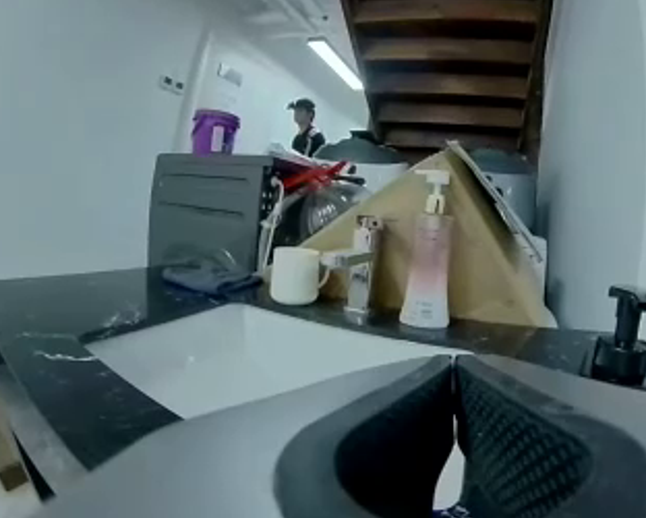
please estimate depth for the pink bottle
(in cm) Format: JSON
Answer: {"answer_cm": 47.6}
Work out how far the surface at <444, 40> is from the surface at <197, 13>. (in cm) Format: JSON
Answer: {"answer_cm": 192.8}
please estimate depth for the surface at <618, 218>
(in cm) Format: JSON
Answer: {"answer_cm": 61.2}
